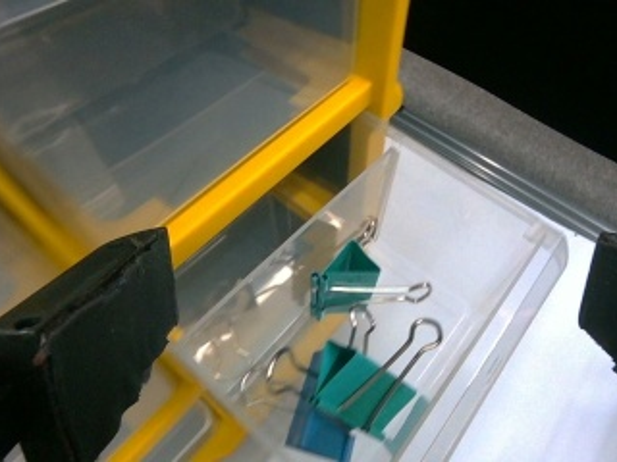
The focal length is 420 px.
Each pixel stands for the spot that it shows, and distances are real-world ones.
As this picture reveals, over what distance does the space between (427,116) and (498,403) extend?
115.0cm

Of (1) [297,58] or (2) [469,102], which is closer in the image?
(1) [297,58]

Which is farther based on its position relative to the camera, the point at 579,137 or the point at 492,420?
the point at 579,137

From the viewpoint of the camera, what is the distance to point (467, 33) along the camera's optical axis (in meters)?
1.199

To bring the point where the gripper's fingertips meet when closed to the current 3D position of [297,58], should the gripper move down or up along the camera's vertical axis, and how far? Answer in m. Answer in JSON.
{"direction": "up", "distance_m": 0.071}

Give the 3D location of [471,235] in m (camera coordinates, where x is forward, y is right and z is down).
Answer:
(0.178, 0.071, 0.002)

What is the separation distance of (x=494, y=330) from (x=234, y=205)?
9.1 cm

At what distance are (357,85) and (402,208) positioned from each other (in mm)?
66

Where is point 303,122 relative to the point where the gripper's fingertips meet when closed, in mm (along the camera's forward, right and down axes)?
(41, -20, -47)

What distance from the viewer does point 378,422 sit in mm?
163

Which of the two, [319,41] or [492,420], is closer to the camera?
[319,41]

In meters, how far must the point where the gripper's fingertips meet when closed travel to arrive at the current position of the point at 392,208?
0.101

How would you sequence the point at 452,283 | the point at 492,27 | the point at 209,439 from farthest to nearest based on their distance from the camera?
the point at 492,27, the point at 209,439, the point at 452,283

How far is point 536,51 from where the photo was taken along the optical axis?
1.072 m

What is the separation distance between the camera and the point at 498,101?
1317 mm

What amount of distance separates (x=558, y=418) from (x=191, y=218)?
11.85 inches

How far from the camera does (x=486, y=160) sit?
3.922 feet

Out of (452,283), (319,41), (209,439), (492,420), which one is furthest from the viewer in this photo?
(492,420)

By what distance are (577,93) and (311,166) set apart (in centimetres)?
114.3

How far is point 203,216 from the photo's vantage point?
0.132 metres

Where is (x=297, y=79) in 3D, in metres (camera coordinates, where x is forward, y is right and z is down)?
(0.153, -0.004, -0.055)

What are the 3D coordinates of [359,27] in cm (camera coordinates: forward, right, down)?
(15.2, 1.9, -7.4)

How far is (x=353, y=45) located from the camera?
0.156 m

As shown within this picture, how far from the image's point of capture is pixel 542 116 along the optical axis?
3.906 ft

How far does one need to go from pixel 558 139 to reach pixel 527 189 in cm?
23.4

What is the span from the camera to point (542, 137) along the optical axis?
1.224 metres

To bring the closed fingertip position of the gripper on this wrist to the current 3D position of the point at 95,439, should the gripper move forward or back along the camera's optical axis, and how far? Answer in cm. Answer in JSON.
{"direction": "back", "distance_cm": 4.6}
